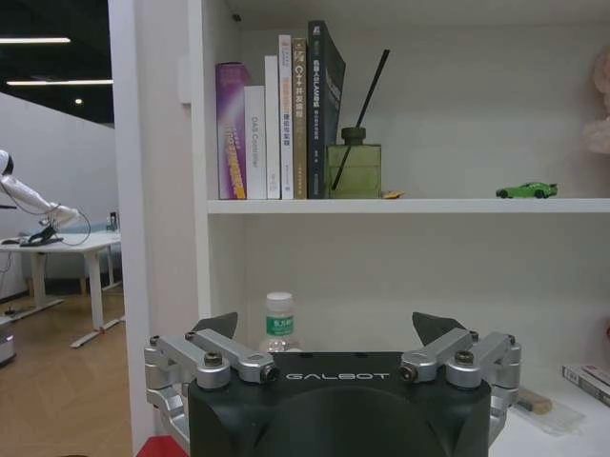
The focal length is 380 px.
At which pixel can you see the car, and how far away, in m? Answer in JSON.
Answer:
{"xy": [525, 189], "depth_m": 0.558}

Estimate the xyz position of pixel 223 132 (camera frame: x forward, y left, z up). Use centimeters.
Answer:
(56.2, 12.5, 15.2)

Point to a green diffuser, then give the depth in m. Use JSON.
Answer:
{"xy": [355, 169], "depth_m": 0.613}

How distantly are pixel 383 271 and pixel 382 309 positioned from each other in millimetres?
79

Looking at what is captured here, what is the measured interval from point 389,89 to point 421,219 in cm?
26.1

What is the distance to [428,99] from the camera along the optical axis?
0.715m

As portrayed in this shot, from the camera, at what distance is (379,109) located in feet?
2.368

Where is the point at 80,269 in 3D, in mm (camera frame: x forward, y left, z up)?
(4100, 2494, -400)

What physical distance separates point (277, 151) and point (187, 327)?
454mm

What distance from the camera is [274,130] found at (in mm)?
553

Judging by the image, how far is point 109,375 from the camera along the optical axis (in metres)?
2.301

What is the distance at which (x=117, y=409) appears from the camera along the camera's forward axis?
6.360ft

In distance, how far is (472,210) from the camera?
503mm

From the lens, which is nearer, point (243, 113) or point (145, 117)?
point (243, 113)

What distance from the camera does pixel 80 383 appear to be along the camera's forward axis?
7.250 ft

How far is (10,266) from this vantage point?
12.282 feet

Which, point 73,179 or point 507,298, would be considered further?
point 73,179

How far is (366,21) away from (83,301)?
4130mm

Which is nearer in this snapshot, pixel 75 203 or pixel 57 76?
pixel 75 203
